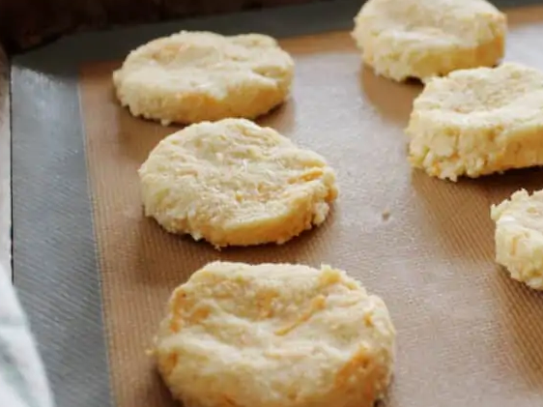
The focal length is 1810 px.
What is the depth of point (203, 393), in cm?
47.0
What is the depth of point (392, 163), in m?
0.593
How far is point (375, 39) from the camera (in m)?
0.645
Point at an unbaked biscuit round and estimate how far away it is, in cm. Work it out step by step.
Location: (275, 348)
Edge pixels: (157, 336), (392, 360)
Apparent size = √((392 - 157)² + (360 - 336)²) = 236 px
Actual size ≈ 6.3 cm
Depth = focal length × actual size / apparent size = 1810 × 6.3 / 236 = 48.3 cm
